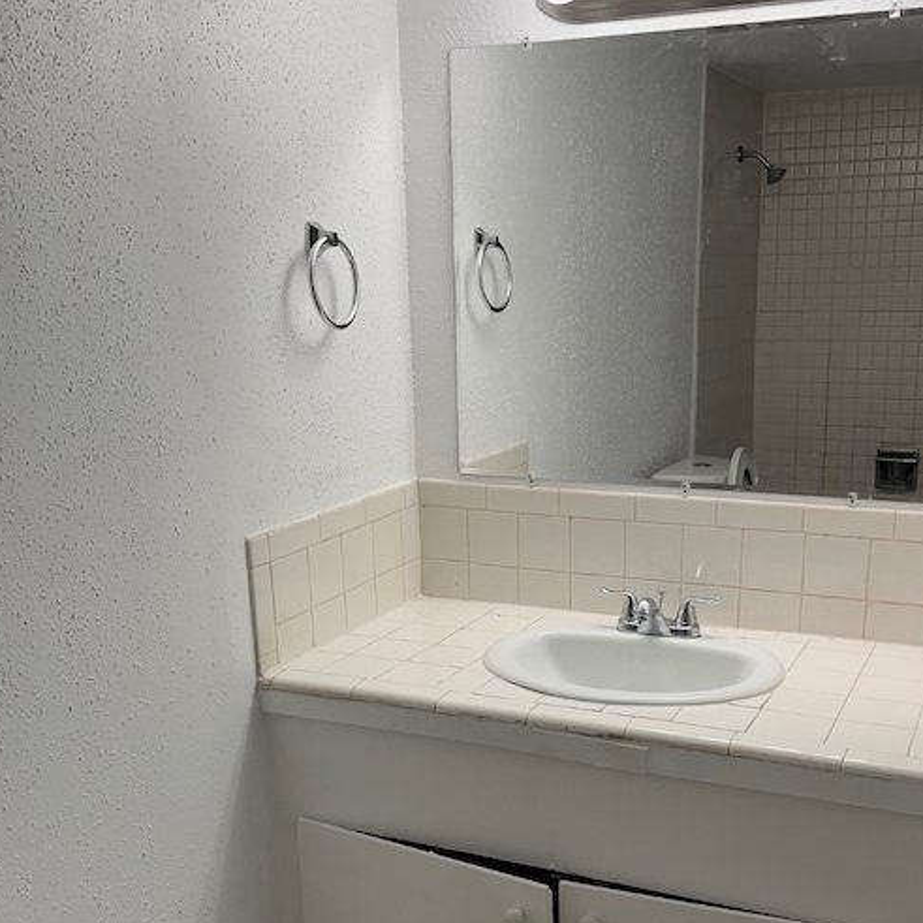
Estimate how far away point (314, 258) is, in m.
2.052
